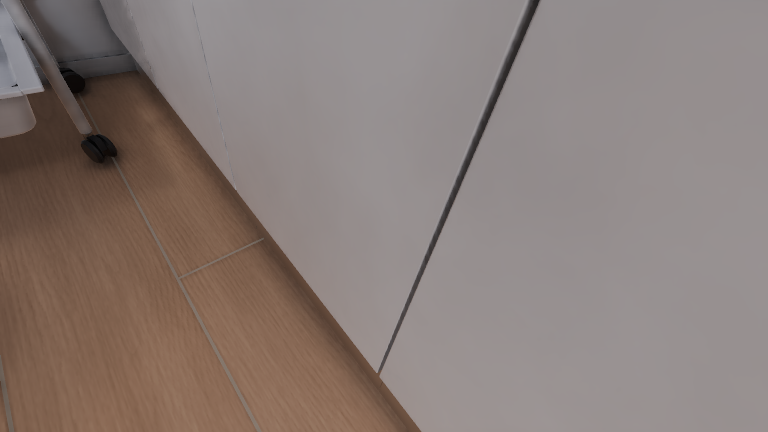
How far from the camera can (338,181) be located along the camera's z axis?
248 mm

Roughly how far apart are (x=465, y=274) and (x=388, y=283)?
0.086 m

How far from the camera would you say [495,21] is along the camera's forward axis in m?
0.115

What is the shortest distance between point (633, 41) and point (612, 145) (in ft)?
0.094

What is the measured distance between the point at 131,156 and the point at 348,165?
2.143 ft

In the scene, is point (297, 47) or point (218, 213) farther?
point (218, 213)

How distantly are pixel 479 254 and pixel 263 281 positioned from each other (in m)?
0.439

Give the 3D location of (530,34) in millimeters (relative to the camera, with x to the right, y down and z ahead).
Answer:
(47, -58, 108)

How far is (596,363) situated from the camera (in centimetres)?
14.1

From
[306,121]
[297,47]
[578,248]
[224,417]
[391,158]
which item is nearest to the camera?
[578,248]

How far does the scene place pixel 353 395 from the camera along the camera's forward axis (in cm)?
43.8

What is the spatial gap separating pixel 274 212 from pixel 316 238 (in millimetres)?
100

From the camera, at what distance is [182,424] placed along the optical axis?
1.281ft

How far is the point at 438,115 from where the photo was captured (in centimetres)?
15.1

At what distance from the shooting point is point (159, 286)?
0.497 metres

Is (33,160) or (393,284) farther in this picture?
(33,160)

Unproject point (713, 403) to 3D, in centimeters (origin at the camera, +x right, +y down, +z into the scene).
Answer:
(11.0, 6.2, 11.2)

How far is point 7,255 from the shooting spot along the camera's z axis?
49.4 cm

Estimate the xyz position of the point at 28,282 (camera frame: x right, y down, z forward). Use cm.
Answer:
(-49.9, 9.3, 47.3)

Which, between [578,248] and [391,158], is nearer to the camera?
[578,248]

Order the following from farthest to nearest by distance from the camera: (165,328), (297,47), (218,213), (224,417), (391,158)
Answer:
(218,213)
(165,328)
(224,417)
(297,47)
(391,158)

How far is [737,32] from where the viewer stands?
7.5 cm

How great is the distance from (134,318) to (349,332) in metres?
0.316
